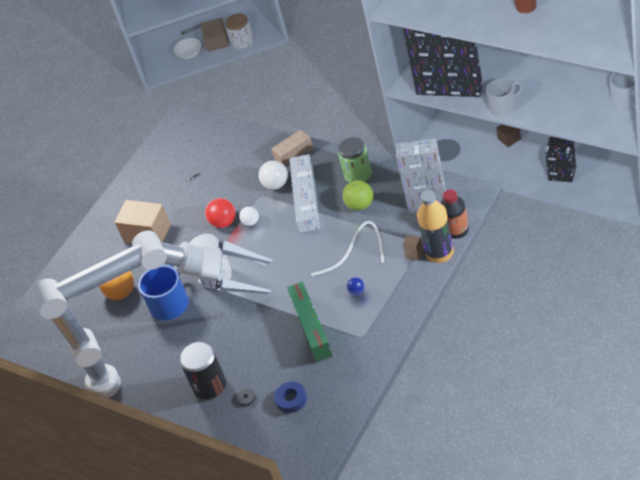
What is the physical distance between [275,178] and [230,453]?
0.908m

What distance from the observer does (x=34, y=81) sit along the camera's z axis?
5.181m

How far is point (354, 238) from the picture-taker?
3.171m

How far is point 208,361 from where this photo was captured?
2890 millimetres

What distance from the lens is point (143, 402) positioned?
9.823 ft

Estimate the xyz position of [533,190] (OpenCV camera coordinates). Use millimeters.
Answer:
(655, -152, 4338)

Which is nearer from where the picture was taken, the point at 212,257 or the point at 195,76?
the point at 212,257

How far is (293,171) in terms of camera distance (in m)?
3.301

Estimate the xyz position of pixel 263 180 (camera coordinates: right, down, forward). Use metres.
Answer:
(-0.132, -0.139, 3.294)

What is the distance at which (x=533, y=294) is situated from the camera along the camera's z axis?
4.086m

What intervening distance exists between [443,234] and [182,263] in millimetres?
560

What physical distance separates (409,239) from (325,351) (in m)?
0.325

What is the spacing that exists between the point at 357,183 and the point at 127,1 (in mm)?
2038

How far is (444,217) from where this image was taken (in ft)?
9.833

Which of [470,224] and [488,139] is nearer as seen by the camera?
[470,224]

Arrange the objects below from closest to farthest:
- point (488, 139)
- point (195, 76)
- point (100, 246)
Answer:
point (100, 246) < point (488, 139) < point (195, 76)

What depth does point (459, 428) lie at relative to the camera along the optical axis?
3837 millimetres

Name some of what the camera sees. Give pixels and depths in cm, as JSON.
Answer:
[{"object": "box", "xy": [292, 147], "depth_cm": 335.7}, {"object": "bottle", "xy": [455, 214], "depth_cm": 306.0}]
